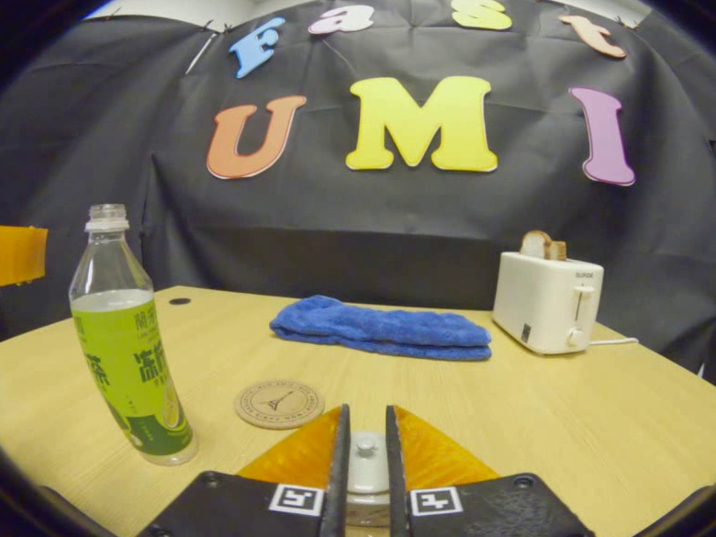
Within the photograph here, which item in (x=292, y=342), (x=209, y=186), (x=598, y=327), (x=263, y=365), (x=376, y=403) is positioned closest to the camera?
(x=376, y=403)

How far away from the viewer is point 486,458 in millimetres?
174

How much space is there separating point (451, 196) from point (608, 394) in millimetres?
525

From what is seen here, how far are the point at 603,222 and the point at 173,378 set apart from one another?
0.853 m

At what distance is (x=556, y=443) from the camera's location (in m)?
0.174

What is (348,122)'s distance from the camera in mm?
672

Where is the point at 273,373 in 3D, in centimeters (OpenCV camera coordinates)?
(-10.6, 14.3, 33.3)

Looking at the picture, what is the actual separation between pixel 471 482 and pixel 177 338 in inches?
19.07

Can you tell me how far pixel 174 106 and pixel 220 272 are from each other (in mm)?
840

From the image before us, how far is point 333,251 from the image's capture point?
0.686 m

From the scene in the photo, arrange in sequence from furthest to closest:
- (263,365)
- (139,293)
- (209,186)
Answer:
(209,186), (263,365), (139,293)

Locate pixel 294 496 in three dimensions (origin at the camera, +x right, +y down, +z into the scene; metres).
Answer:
(-0.020, 0.072, 0.059)

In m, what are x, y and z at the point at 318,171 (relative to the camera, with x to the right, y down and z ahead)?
(-0.100, -0.271, 0.692)

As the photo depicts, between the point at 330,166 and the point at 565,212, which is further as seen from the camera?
the point at 330,166

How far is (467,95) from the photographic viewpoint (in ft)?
1.901

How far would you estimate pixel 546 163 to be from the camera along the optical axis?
0.529 meters

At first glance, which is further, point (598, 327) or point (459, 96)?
point (459, 96)

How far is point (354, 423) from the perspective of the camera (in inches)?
9.33

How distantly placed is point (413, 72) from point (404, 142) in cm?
26.3

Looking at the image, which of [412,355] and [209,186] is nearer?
[412,355]

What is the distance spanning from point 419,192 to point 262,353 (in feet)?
1.606

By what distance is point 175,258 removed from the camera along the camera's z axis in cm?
83.2

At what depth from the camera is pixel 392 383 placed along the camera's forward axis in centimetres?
31.9
